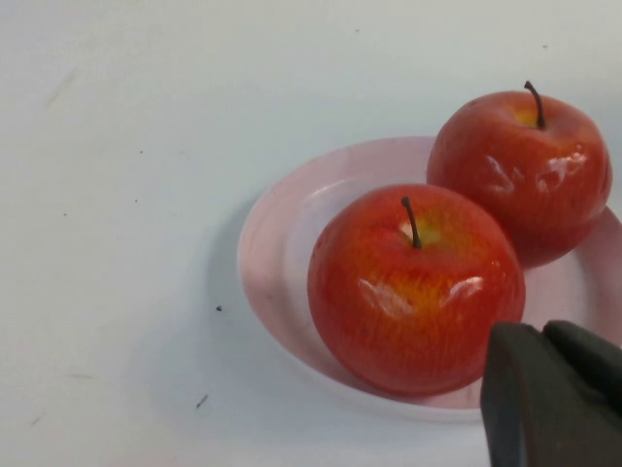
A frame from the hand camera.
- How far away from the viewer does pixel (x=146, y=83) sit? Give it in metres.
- ~0.459 metres
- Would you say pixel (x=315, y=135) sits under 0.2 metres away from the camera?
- no
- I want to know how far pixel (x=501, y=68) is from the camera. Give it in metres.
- ~0.441 metres
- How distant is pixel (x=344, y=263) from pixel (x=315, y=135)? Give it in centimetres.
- ~20.6 centimetres
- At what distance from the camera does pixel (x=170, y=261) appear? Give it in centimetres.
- ~30.6 centimetres
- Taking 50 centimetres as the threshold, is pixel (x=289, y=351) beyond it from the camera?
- no
